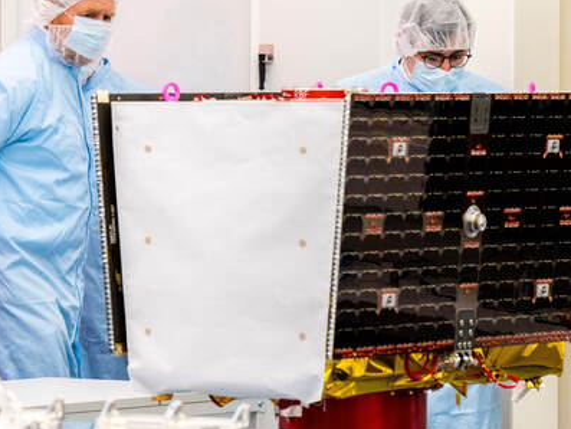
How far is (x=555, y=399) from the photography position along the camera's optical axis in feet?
30.8

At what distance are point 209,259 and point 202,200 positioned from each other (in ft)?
0.32

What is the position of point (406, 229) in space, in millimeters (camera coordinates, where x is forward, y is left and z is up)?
(5385, -196, -25)

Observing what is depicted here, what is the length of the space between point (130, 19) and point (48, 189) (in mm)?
1981

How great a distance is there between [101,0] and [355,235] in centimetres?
373

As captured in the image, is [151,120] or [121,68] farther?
[121,68]

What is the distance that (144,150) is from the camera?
5.37m

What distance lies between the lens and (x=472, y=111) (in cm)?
548

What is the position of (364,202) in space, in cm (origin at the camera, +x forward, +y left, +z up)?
(526, -13, 2)

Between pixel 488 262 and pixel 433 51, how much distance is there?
3201 millimetres

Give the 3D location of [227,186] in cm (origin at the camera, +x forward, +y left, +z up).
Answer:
(528, 9, 4)

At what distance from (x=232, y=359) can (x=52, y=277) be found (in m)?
3.32

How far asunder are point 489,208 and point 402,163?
34cm

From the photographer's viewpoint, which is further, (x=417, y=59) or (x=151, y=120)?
(x=417, y=59)

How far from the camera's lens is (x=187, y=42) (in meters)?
10.5

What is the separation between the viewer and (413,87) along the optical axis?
8848 mm

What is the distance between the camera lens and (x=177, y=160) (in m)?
5.33

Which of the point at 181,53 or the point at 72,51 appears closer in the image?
the point at 72,51

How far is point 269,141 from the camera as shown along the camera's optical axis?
5.22 metres

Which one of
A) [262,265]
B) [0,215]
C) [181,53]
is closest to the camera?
[262,265]

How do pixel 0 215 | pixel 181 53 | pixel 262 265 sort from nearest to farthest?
pixel 262 265
pixel 0 215
pixel 181 53

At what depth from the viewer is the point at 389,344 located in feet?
17.8

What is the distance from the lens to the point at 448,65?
8836mm
